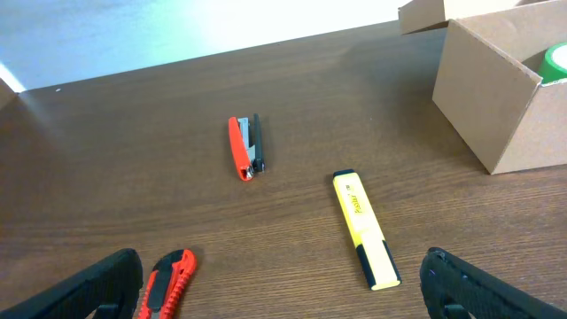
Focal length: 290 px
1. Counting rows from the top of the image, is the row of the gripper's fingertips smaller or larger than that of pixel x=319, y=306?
The row number is smaller for the gripper's fingertips.
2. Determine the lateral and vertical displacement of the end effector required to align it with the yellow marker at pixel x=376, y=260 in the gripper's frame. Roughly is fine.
Move 7 cm right and 9 cm down.
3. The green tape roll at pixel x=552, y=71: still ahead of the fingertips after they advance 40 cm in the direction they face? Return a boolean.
false
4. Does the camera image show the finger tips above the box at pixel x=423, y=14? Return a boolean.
False.
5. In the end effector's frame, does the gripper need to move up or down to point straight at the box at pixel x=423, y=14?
It's up in the gripper's frame.
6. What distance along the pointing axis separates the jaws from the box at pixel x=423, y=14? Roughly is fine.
32 cm forward.
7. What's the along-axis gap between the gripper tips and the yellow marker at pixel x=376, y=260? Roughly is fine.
The yellow marker at pixel x=376, y=260 is 9 cm ahead.
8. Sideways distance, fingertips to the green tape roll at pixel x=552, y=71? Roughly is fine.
Should be 28 cm right.
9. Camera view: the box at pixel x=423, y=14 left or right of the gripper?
Looks like right.
